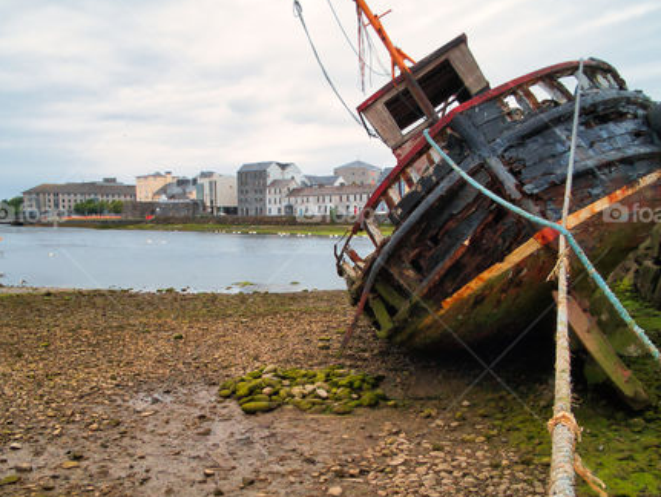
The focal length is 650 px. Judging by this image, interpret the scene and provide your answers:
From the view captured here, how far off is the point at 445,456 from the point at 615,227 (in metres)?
4.92

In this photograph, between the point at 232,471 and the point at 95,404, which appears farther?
the point at 95,404

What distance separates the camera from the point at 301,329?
17.0 metres

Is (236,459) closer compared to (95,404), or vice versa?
(236,459)

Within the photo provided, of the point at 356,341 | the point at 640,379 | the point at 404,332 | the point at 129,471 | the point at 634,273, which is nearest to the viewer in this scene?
the point at 129,471

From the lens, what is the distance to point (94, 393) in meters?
10.9

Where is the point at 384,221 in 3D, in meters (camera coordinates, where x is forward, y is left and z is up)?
(13.10, -1.05, 0.47)

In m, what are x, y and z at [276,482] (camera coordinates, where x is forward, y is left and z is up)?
(7.09, 0.62, -2.68)

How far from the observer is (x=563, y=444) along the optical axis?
3.33m

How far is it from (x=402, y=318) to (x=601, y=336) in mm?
3201

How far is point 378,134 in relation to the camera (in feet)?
44.0

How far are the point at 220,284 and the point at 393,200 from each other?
73.3 ft

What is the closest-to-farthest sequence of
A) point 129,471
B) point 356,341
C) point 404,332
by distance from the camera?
point 129,471 → point 404,332 → point 356,341

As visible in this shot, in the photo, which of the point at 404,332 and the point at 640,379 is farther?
the point at 404,332

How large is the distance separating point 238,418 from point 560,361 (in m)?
6.46

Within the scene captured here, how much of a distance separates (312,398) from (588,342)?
4.36m

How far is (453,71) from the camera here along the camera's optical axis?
1337cm

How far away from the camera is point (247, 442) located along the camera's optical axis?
8.57 metres

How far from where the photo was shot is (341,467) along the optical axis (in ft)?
24.2

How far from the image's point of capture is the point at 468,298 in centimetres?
954

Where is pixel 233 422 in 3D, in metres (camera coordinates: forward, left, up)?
(9.50, 1.47, -2.67)

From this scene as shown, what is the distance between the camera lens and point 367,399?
1008 centimetres

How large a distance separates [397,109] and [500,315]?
5.64m
